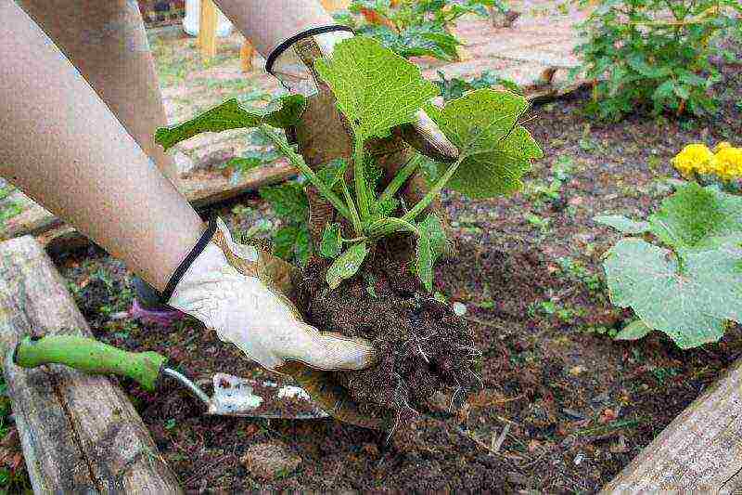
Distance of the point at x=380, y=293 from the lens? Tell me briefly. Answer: Close to 615 millimeters.
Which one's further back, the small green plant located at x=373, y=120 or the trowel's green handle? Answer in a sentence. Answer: The trowel's green handle is further away.
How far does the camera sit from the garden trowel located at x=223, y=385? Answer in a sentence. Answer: Its depth is about 704 millimeters.
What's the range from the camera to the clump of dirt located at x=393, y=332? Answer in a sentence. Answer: It's 580 millimeters away.
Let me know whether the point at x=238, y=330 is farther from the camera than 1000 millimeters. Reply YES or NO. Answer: NO.
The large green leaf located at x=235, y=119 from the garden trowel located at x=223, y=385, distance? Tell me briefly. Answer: Just about 260 millimeters.
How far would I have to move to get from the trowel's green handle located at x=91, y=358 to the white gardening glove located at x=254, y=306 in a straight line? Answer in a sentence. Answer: I'd say 217 millimeters.
